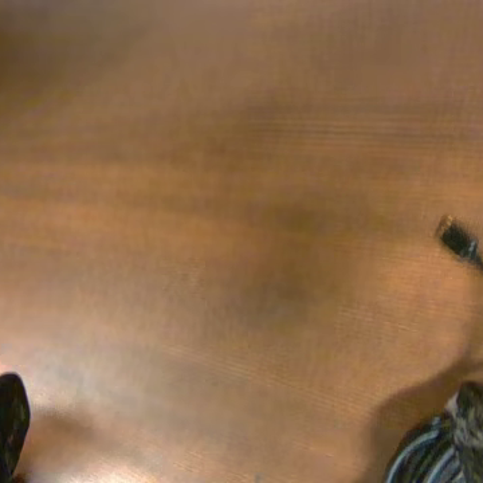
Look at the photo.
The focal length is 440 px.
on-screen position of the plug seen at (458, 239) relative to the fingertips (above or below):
above
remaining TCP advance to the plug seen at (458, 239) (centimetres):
17.9
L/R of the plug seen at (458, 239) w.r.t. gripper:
right
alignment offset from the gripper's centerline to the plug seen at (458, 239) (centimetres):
right by 13.4, down by 4.2
